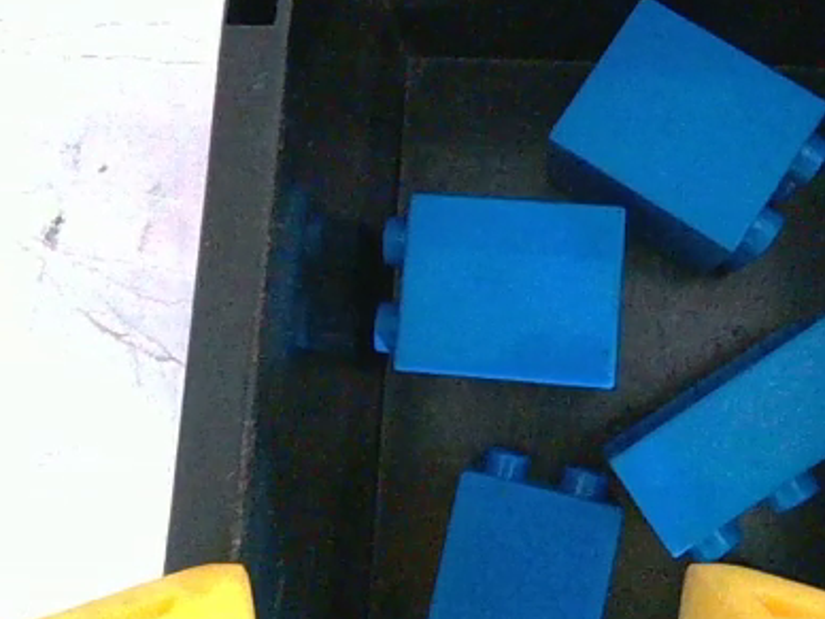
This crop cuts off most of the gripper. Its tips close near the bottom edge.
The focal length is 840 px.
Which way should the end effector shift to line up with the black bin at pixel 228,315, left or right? Confirmed: left.
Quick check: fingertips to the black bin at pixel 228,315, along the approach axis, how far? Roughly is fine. Still 1 inch.
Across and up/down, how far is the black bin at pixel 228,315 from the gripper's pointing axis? It's 3.0 cm to the left and 2.4 cm up in the gripper's frame.
